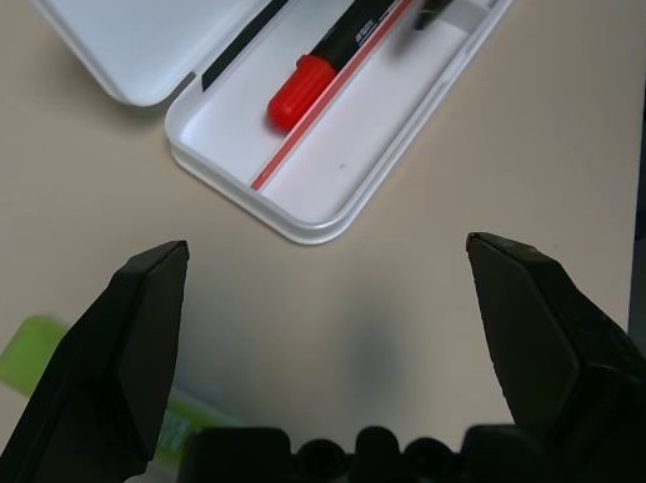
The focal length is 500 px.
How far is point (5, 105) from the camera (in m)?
0.210
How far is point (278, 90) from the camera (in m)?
0.211
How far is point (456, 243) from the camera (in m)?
0.196
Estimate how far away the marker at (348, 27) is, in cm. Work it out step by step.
Actual size ≈ 1.6 cm
Opposite edges: (338, 19), (365, 41)
Size in pixels = sqrt((365 - 338)^2 + (41 - 19)^2) = 35 px
Distance = focal length * actual size / size in pixels = 500 * 1.6 / 35 = 22.9 cm
